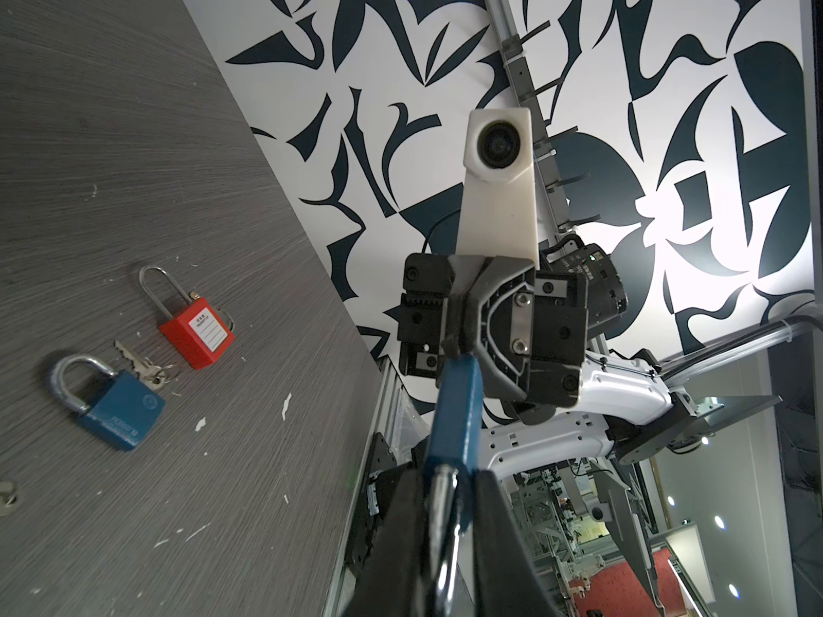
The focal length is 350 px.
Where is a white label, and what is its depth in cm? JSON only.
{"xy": [204, 324], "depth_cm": 29.8}
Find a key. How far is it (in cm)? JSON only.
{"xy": [153, 376], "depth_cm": 25.9}
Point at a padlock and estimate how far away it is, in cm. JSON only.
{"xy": [122, 412], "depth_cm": 22.0}
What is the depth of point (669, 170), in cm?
65.9
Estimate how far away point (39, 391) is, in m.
0.196
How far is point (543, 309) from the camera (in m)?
0.183
